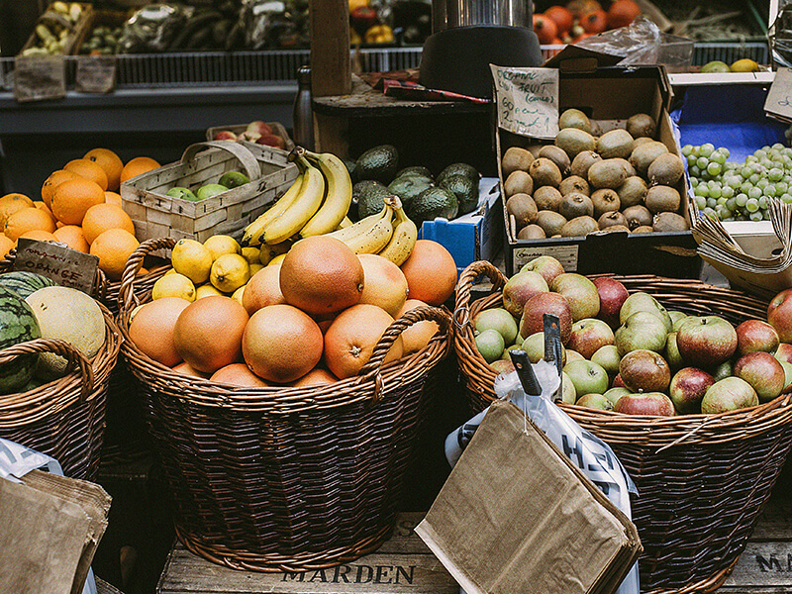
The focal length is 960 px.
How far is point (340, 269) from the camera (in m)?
1.166
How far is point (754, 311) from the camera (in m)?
1.318
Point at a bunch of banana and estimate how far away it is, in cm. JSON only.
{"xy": [306, 202], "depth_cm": 137.9}
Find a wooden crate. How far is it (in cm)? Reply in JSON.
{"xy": [213, 208], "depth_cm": 143.3}
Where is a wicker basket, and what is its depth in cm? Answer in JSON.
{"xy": [285, 452], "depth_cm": 114.8}
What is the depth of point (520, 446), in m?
1.046
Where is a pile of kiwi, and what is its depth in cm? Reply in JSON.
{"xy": [594, 180], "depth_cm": 155.5}
